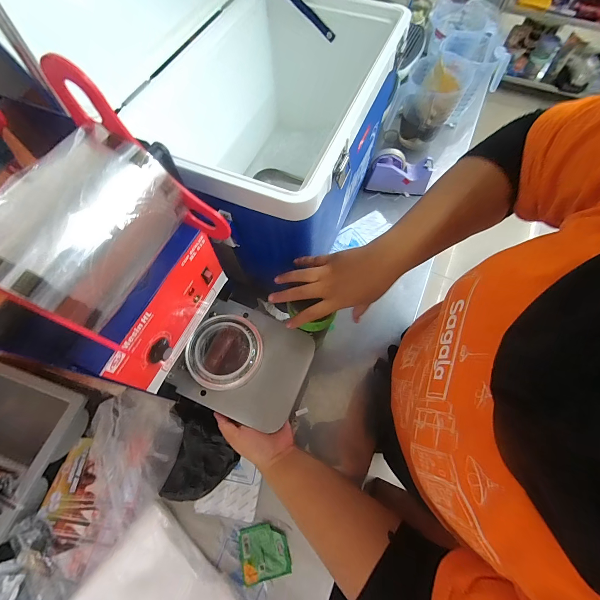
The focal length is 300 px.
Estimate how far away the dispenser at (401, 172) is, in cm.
77.9
